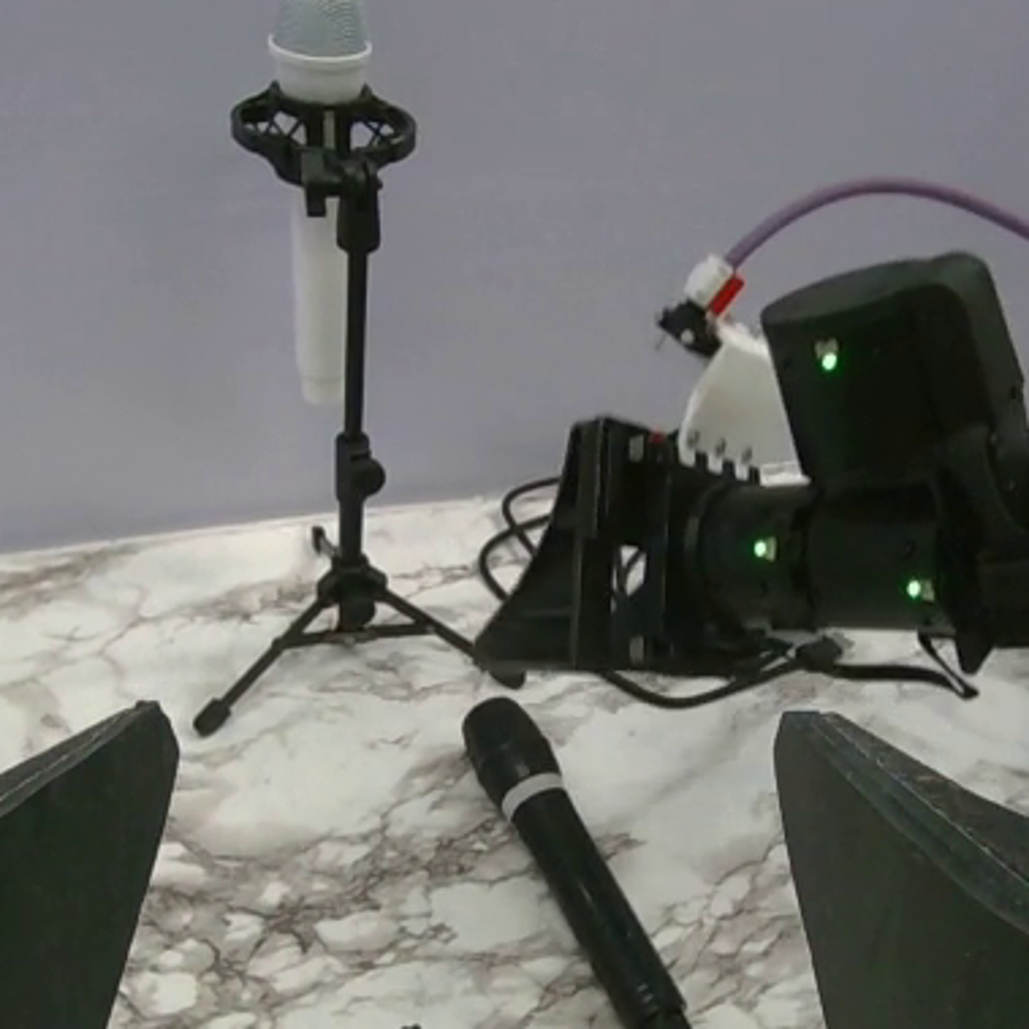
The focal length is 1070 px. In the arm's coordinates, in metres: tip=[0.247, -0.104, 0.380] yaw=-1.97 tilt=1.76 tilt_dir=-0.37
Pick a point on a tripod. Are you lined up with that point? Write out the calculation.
Tripod: pixel (310, 147)
Where the gripper would land if it went straight down: below the picture
Gap right in the picture ≈ -0.095 m
Gap up in the picture ≈ 0.435 m
Picture right, in the arm's axes = (cos(yaw), sin(yaw)) = (cos(-1.97), sin(-1.97)) = (-0.389, -0.921)
Picture up, in the arm's axes = (-sin(yaw), cos(yaw)) = (0.921, -0.389)
Move = gap right × picture right + gap up × picture up = -0.095 × (-0.389, -0.921) + 0.435 × (0.921, -0.389) = (0.438, -0.082) m
New position = tip + move = (0.247, -0.104) + (0.438, -0.082) = (0.685, -0.186) m
Distance to move = √(0.438² + (-0.082)²) = 0.446 m
Lined up (within 0.02 m)? 0.446 ≥ 0.02, so no
